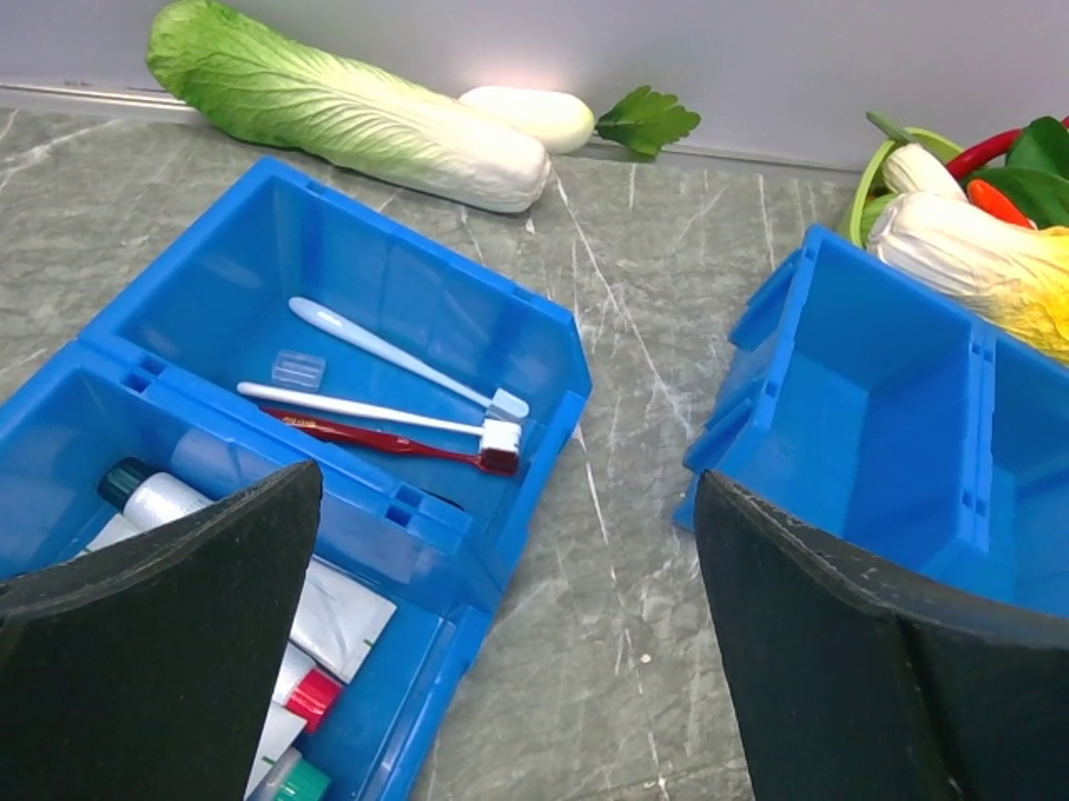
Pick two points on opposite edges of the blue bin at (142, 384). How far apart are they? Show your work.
True size ≈ 23.9 cm
Edge pixels: (58, 354), (505, 584)
Size in the image = sqrt((505 - 58)^2 + (584 - 354)^2) = 503 px
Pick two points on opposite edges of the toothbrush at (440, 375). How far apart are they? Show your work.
True size ≈ 18.2 cm
Edge pixels: (289, 305), (527, 416)
Size in the image = sqrt((527 - 289)^2 + (416 - 305)^2) = 263 px
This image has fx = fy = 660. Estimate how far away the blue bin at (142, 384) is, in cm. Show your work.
Distance from the camera = focal length * true size / size in the image = 660 * 23.9 / 503 = 31.4 cm
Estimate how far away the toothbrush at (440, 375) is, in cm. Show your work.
Distance from the camera = focal length * true size / size in the image = 660 * 18.2 / 263 = 45.7 cm
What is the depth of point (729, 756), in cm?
40.1
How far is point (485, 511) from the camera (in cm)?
43.0
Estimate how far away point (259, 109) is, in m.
0.484
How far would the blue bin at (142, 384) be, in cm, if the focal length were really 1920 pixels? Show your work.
Distance from the camera = focal length * true size / size in the image = 1920 * 23.9 / 503 = 91.2 cm
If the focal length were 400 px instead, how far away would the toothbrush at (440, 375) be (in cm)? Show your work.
Distance from the camera = focal length * true size / size in the image = 400 * 18.2 / 263 = 27.7 cm
